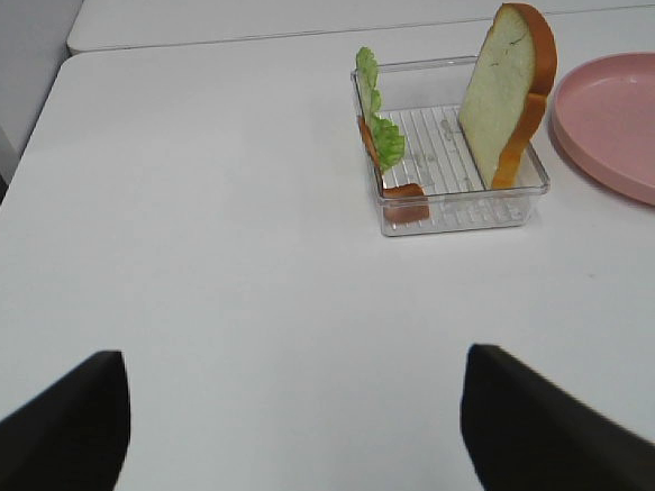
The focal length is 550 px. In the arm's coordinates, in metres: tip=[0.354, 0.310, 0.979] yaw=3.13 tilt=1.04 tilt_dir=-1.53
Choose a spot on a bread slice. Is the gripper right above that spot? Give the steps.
Bread slice: at (509, 91)
Spot straight below the gripper: below the image
Error right in the image ~ 0.164 m
Error up in the image ~ 0.322 m
Image right, in the arm's axes = (cos(yaw), sin(yaw)) = (cos(3.13), sin(3.13)) = (-1.000, 0.012)
Image up, in the arm's axes = (-sin(yaw), cos(yaw)) = (-0.012, -1.000)
Move = error right * image right + error up * image up = 0.164 * (-1.000, 0.012) + 0.322 * (-0.012, -1.000) = (-0.168, -0.320) m
Goal = tip + move = (0.354, 0.310) + (-0.168, -0.320) = (0.186, -0.010) m
Length of the move = sqrt((-0.168)**2 + (-0.320)**2) = 0.361 m
Lined up (within 0.02 m)? 0.361 >= 0.02, so no
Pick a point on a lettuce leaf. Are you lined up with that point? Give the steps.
Lettuce leaf: at (375, 108)
Spot straight below the gripper: below the image
Error right in the image ~ 0.061 m
Error up in the image ~ 0.333 m
Image right, in the arm's axes = (cos(yaw), sin(yaw)) = (cos(3.13), sin(3.13)) = (-1.000, 0.012)
Image up, in the arm's axes = (-sin(yaw), cos(yaw)) = (-0.012, -1.000)
Move = error right * image right + error up * image up = 0.061 * (-1.000, 0.012) + 0.333 * (-0.012, -1.000) = (-0.065, -0.332) m
Goal = tip + move = (0.354, 0.310) + (-0.065, -0.332) = (0.289, -0.022) m
Length of the move = sqrt((-0.065)**2 + (-0.332)**2) = 0.338 m
Lined up (within 0.02 m)? 0.338 >= 0.02, so no
